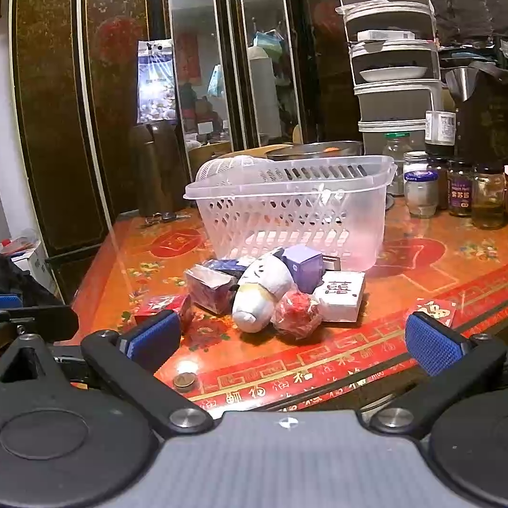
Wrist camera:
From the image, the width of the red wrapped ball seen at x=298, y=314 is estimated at 4.4 cm.
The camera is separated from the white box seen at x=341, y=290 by 35.7 cm.
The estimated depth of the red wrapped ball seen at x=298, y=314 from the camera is 31.9 cm.
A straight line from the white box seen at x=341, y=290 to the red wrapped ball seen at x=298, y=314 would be 6.1 cm long.
